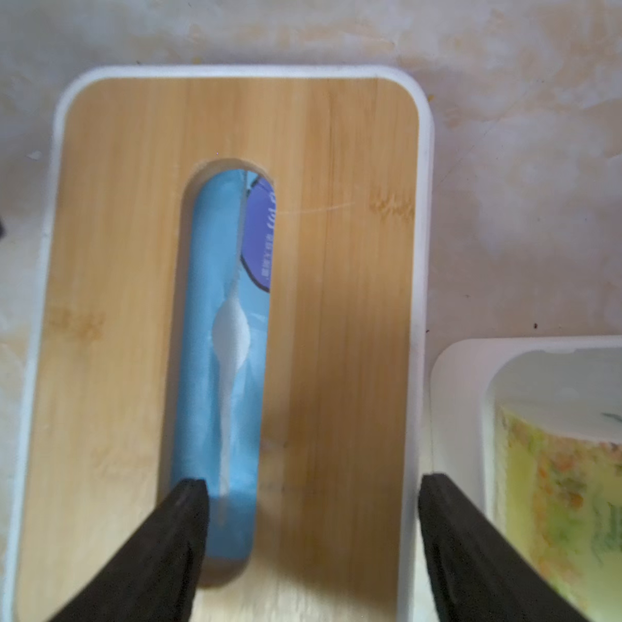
Query: would the blue tissue pack at pixel (200, 349) be more than 0.6 in across
Write 1 for yes and 0 for no.
Result: 1
Query: Find the depth of the blue tissue pack at pixel (200, 349). Give it in inches.
Result: 4.5 in
